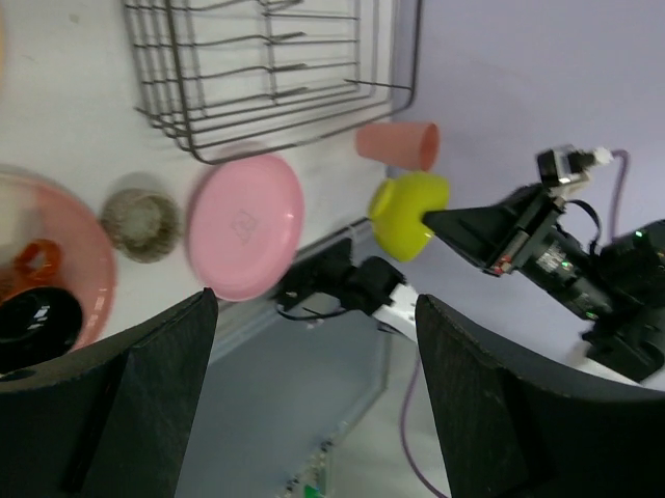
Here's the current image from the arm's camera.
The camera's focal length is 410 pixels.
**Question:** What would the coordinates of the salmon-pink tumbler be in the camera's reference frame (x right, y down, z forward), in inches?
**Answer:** (4.9, -6.7, 25.8)

